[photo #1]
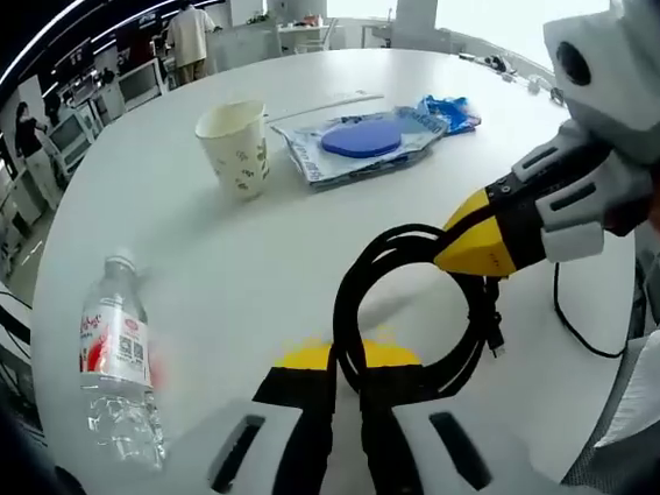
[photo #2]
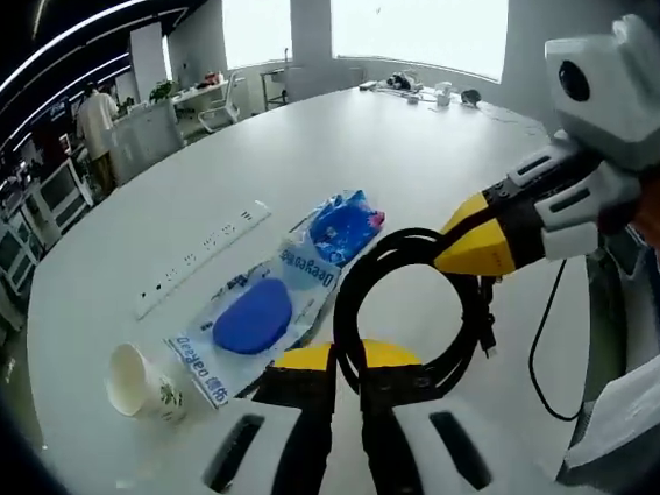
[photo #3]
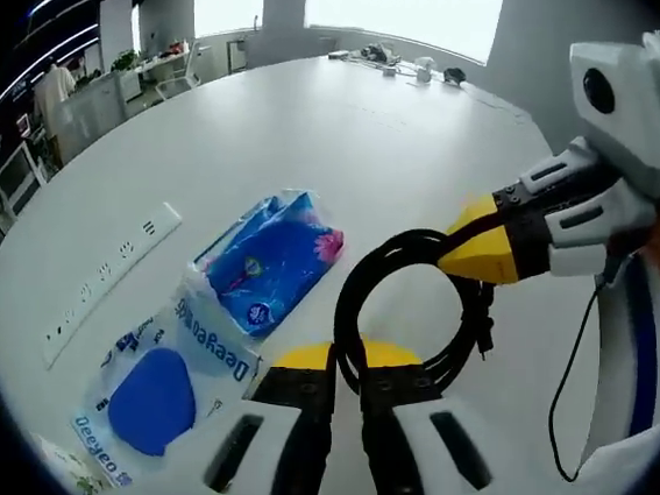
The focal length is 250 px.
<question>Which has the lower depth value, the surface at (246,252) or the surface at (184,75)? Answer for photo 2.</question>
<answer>the surface at (246,252)</answer>
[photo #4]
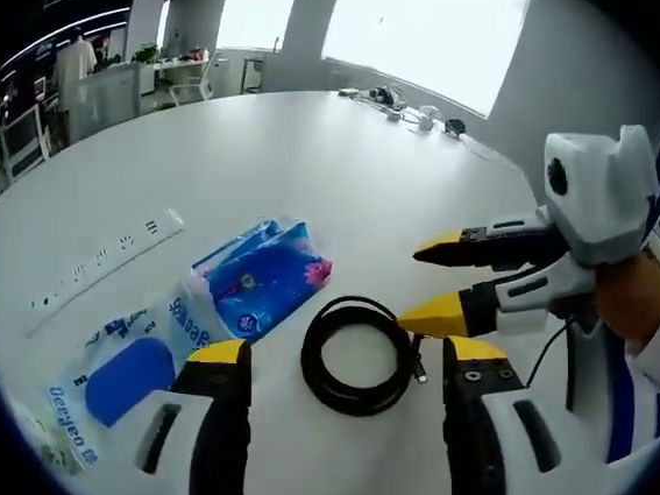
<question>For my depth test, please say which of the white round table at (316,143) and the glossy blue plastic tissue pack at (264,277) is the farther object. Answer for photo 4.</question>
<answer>the white round table</answer>
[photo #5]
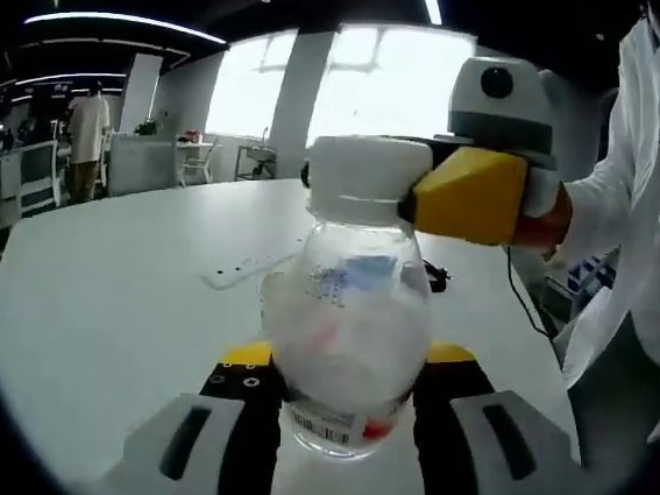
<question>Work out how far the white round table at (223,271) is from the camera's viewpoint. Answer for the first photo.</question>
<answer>7.4 inches</answer>
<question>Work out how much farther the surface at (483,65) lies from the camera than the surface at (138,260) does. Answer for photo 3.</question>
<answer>37.9 inches</answer>
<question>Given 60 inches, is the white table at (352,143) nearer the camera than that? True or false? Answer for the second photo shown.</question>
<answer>true</answer>
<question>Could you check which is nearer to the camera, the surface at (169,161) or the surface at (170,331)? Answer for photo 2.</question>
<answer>the surface at (170,331)</answer>
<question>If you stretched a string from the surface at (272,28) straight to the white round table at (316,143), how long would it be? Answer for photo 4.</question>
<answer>119.7 inches</answer>
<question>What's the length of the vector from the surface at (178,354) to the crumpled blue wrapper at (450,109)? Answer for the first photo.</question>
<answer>19.4 inches</answer>
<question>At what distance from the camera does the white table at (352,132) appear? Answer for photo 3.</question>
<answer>16.1 inches</answer>
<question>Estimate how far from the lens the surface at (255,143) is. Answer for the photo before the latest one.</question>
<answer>18.8 inches</answer>
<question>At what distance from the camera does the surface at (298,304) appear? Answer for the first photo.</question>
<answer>6.8 inches</answer>
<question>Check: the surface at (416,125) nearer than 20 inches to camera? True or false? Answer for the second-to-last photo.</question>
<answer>false</answer>
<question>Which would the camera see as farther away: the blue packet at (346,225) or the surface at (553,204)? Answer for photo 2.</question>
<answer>the blue packet at (346,225)</answer>
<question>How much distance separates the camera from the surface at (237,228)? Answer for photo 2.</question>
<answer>15.6 inches</answer>
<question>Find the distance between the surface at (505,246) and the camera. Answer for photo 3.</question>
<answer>3.8 inches</answer>
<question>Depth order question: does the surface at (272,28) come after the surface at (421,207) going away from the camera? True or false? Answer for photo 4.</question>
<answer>true</answer>
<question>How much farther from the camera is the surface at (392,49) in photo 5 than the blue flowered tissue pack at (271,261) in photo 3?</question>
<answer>72.1 inches</answer>
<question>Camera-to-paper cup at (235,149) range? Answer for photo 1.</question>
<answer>7.2 inches</answer>
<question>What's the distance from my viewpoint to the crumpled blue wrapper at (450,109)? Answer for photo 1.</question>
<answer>13.3 inches</answer>
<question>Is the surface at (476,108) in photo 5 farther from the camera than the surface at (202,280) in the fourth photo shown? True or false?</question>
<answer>false</answer>
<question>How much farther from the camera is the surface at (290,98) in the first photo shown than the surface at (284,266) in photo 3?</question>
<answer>7.2 inches</answer>
